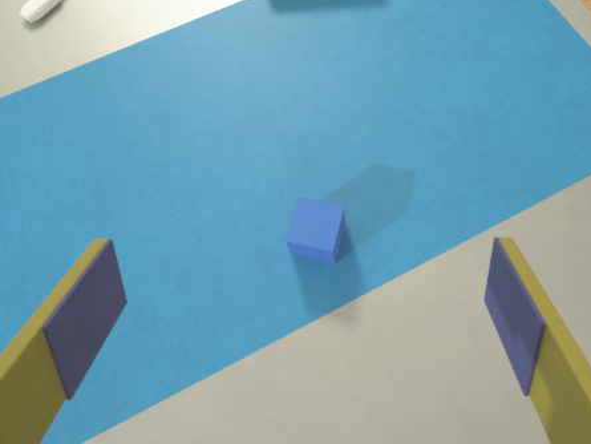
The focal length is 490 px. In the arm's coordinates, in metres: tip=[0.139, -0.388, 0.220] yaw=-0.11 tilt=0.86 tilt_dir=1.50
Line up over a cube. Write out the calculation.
Cube: pixel (316, 230)
Spot straight below the gripper: (333, 339)
Error right in the picture ≈ -0.008 m
Error up in the picture ≈ 0.055 m
Picture right, in the arm's axes = (cos(yaw), sin(yaw)) = (cos(-0.11), sin(-0.11)) = (0.994, -0.110)
Picture up, in the arm's axes = (-sin(yaw), cos(yaw)) = (0.110, 0.994)
Move = error right * picture right + error up * picture up = -0.008 * (0.994, -0.110) + 0.055 * (0.110, 0.994) = (-0.002, 0.056) m
New position = tip + move = (0.139, -0.388) + (-0.002, 0.056) = (0.137, -0.332) m
Distance to move = sqrt((-0.002)^2 + 0.056^2) = 0.056 m
Lined up to begin with (within 0.02 m)? 0.056 >= 0.02, so no
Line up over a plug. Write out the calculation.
Plug: pixel (41, 3)
Spot straight below the gripper: (333, 339)
Error right in the picture ≈ -0.220 m
Error up in the picture ≈ 0.243 m
Picture right, in the arm's axes = (cos(yaw), sin(yaw)) = (cos(-0.11), sin(-0.11)) = (0.994, -0.110)
Picture up, in the arm's axes = (-sin(yaw), cos(yaw)) = (0.110, 0.994)
Move = error right * picture right + error up * picture up = -0.220 * (0.994, -0.110) + 0.243 * (0.110, 0.994) = (-0.192, 0.266) m
New position = tip + move = (0.139, -0.388) + (-0.192, 0.266) = (-0.053, -0.122) m
Distance to move = sqrt((-0.192)^2 + 0.266^2) = 0.328 m
Lined up to begin with (within 0.02 m)? 0.328 >= 0.02, so no
